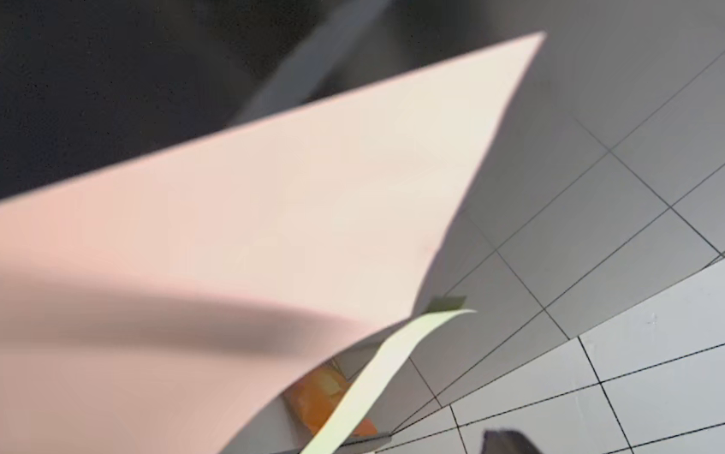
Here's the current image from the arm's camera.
1. Pixel x=498, y=172 to pixel x=74, y=83, how far? Answer in centimeters. A rough figure will do. Answer in a sentence.
That's roughly 7 centimeters.
2. When you look at this photo, can you tell me which of the two, pixel x=74, y=83 or pixel x=323, y=443, is positioned farther away from the camera that took it? Answer in a sentence.
Pixel x=323, y=443 is further away.
3. I want the one farther from the camera, pixel x=272, y=160 or pixel x=475, y=232. Answer in a sentence.
Pixel x=475, y=232 sits farther back.
4. Depth reading at pixel x=399, y=340? Answer in centimeters. A rough figure will do. Tell me briefly.
15 centimeters from the camera.
5. camera to pixel x=310, y=439 distance pls
Answer in centimeters. A rough figure will do. Tell me briefly.
About 20 centimeters.
6. I want to know how far pixel x=498, y=172 is from the camera. Answer in centimeters. A rough figure will do. Tell me briefly.
Somewhere near 9 centimeters.
